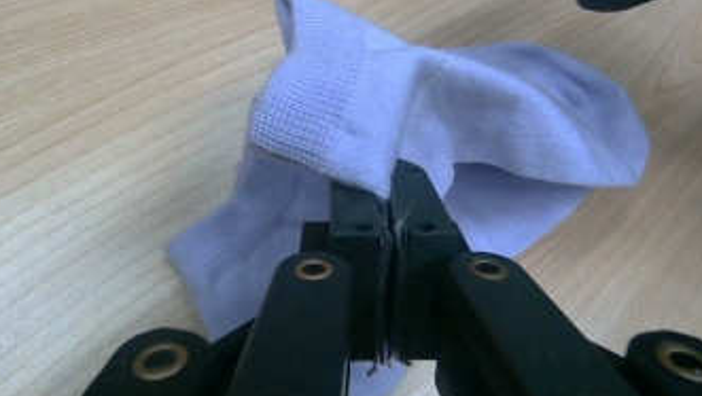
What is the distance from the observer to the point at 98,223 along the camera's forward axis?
13.5cm

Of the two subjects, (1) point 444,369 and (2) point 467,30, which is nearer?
(1) point 444,369

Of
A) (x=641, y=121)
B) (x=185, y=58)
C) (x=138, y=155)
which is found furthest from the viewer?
(x=641, y=121)

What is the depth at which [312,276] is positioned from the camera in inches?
2.84

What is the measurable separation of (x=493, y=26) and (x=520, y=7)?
0.092 feet

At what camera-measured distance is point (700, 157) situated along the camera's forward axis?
221 millimetres

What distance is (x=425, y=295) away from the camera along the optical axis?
0.265 ft

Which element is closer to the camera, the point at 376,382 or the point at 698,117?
the point at 376,382

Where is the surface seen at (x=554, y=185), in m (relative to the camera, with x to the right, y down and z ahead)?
(0.076, -0.005, 0.176)

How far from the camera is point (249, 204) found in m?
0.13

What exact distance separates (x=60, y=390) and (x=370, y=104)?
10.6cm

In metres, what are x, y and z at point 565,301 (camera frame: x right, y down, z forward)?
(0.075, 0.036, 0.166)

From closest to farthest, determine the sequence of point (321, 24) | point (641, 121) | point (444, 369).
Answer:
point (444, 369) < point (321, 24) < point (641, 121)

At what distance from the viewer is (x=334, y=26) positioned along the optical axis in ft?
0.33

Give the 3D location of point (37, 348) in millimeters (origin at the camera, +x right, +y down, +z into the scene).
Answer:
(-82, 40, 117)

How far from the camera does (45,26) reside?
161mm

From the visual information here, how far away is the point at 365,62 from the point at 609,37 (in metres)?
0.21

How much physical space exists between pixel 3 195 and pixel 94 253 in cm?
3.3

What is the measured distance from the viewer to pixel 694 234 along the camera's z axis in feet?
0.65

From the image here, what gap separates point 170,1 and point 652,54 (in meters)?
0.25

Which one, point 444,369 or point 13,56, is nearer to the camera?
point 444,369

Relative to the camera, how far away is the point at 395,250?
0.272 feet
